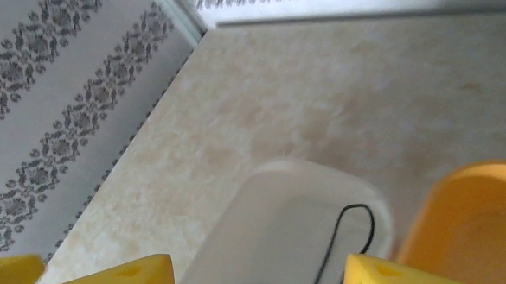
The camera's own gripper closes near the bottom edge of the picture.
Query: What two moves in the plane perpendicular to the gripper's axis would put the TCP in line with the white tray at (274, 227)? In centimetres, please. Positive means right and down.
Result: 2.0, 17.8
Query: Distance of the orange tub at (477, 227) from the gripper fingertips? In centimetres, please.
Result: 27.2
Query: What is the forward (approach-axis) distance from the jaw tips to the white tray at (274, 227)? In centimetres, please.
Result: 23.3
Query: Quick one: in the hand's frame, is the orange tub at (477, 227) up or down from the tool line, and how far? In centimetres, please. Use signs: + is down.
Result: 11.7
